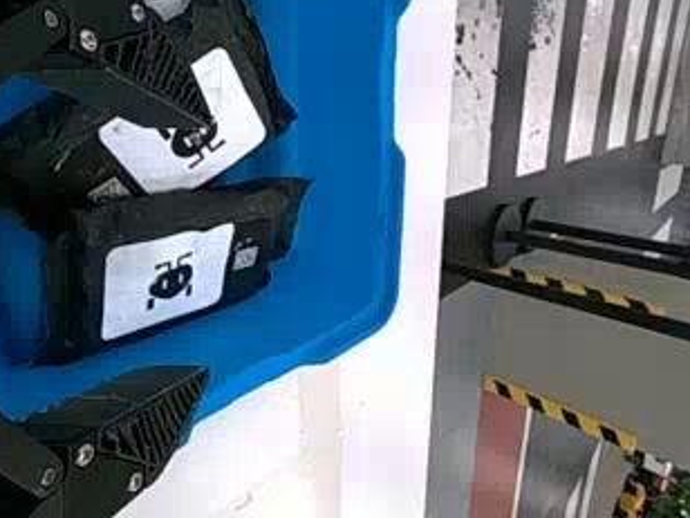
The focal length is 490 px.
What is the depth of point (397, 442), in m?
0.53
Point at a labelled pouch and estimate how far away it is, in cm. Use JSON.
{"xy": [160, 259], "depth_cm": 22.8}
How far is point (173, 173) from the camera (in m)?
0.23
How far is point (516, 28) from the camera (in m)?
2.17
